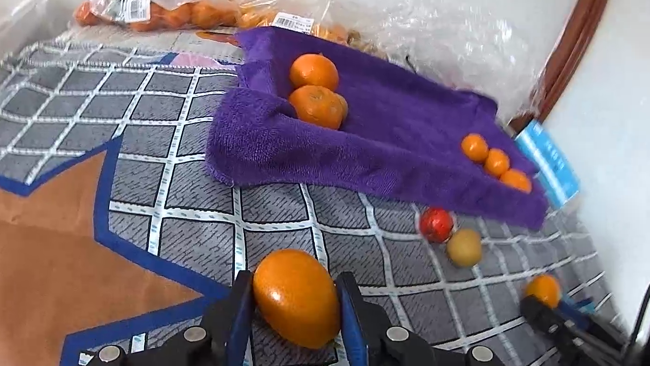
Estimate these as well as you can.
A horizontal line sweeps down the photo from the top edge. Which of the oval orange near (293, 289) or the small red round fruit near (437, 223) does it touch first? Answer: the small red round fruit
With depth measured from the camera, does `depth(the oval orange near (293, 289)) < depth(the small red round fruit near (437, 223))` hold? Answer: yes
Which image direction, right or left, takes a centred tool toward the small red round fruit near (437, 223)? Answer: right
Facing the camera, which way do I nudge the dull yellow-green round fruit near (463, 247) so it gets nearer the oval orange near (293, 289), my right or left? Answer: right
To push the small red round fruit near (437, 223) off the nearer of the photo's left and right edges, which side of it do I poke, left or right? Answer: left
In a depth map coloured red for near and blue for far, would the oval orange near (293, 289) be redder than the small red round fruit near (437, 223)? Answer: yes
